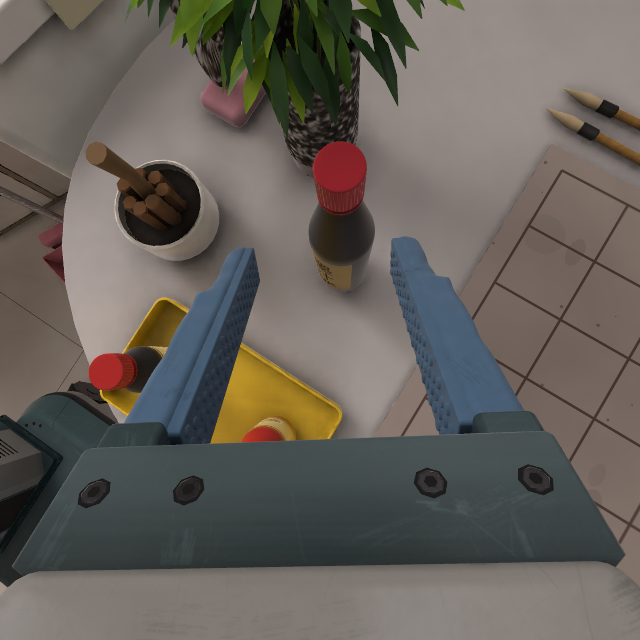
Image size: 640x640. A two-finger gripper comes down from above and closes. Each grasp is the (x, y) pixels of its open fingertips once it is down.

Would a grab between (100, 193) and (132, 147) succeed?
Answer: Yes

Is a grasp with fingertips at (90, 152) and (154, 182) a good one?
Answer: Yes

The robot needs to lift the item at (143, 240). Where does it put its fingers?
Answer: [[104, 191], [136, 154]]

